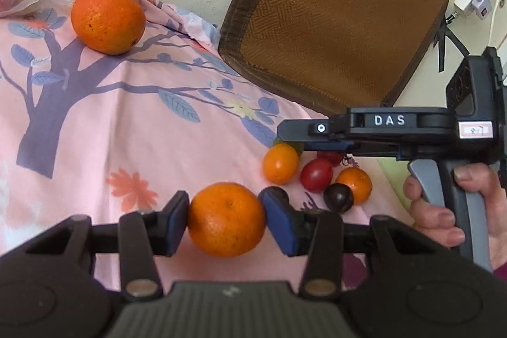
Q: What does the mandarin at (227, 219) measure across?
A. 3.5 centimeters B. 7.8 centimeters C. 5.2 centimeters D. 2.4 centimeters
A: A
